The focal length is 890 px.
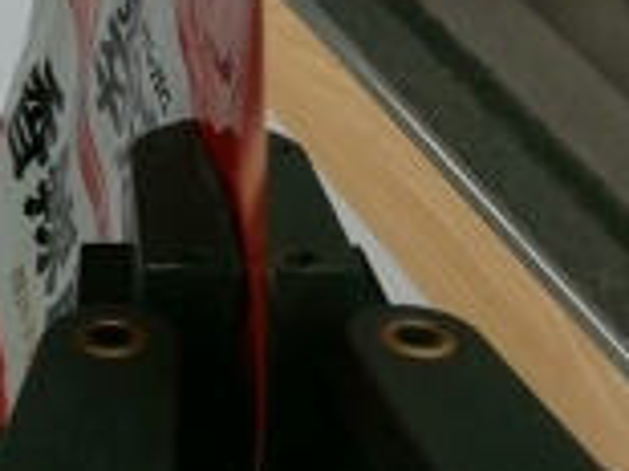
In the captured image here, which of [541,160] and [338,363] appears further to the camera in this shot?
[541,160]

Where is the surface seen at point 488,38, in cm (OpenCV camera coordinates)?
(29.8, -34.8, 160.8)

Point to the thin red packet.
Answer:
(148, 18)

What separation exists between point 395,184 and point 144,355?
0.475 metres

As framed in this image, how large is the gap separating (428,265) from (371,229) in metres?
0.037

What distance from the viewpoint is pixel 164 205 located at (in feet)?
0.288

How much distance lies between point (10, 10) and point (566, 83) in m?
1.305

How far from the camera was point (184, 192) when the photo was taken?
0.296 feet

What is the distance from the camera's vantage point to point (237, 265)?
82 mm

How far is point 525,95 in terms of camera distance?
5.140 ft

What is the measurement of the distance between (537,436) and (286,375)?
0.024 metres

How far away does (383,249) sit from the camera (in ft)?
1.603

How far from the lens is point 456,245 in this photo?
534 mm

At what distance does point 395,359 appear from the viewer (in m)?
0.073

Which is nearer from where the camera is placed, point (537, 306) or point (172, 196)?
point (172, 196)

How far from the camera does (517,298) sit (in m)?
0.532

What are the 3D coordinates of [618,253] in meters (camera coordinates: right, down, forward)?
(0.445, 0.021, 1.455)
